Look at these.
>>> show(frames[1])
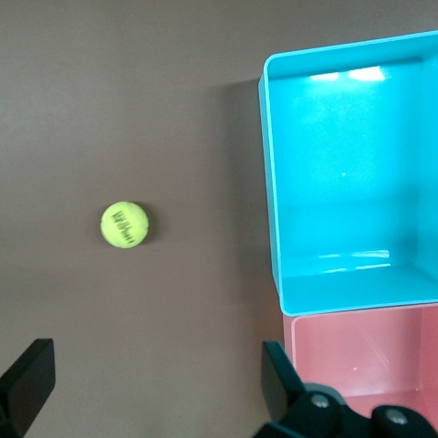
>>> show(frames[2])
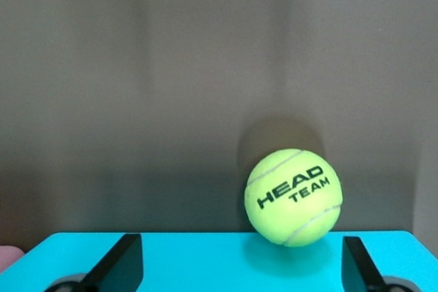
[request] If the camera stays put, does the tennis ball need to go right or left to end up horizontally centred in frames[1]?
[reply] right
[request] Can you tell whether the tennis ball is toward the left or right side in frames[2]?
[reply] right
